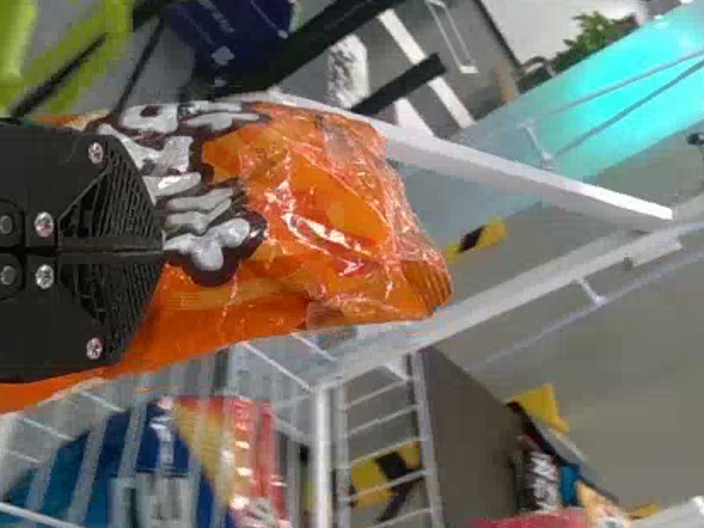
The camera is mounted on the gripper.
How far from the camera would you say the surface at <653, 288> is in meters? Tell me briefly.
Close to 1.56 m.
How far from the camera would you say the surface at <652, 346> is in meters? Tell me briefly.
Close to 1.53 m.
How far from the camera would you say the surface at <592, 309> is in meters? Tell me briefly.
Close to 1.55 m.
